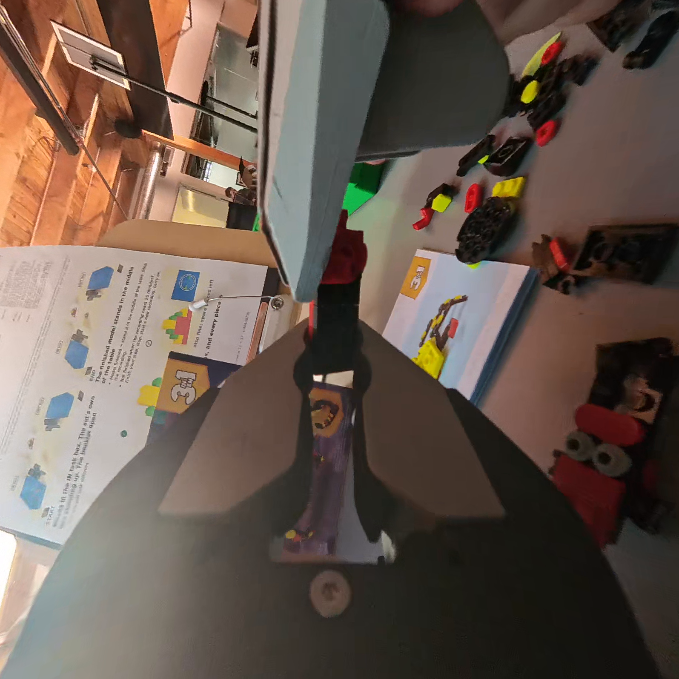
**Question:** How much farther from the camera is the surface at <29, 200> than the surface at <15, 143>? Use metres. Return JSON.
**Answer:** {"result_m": 0.77}

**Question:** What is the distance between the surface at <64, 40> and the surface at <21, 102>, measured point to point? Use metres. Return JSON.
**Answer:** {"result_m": 2.82}

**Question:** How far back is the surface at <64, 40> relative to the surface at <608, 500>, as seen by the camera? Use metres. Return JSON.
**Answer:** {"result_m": 1.71}

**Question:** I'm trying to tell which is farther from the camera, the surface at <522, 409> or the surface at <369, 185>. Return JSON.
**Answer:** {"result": "surface at <369, 185>"}

